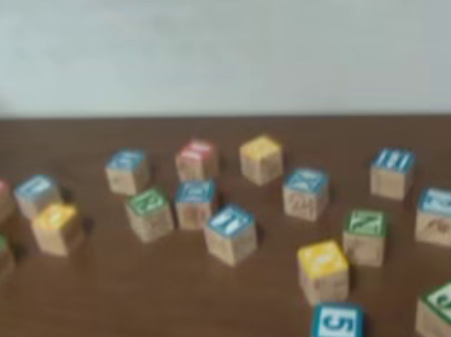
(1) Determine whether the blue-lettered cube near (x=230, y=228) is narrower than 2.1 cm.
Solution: No
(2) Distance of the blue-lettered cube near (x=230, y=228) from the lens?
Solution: The camera is 44.4 cm from the blue-lettered cube near (x=230, y=228).
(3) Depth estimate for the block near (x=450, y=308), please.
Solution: Roughly 35.7 cm.
